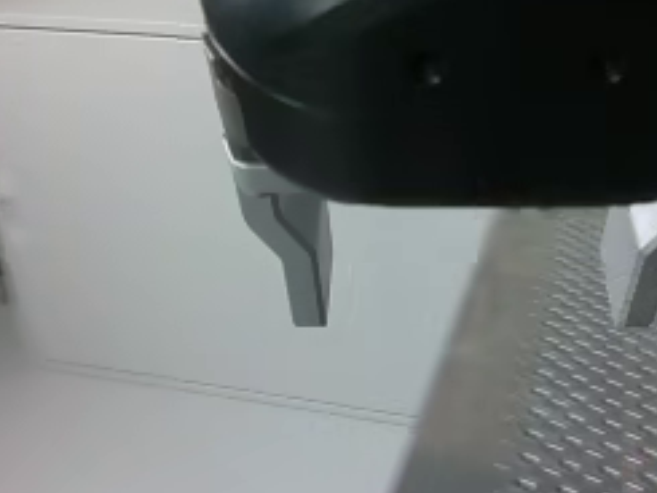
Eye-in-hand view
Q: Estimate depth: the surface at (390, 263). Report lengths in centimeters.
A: Depth: 136.2cm.
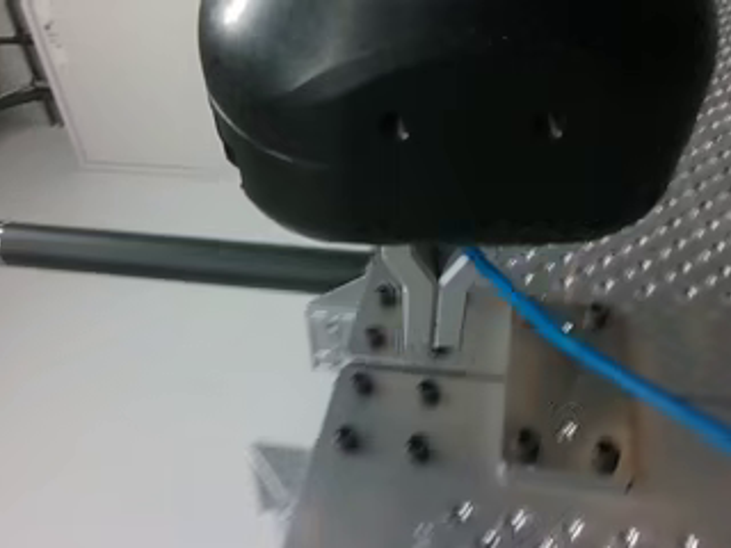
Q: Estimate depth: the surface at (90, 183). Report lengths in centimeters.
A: Depth: 175.8cm.
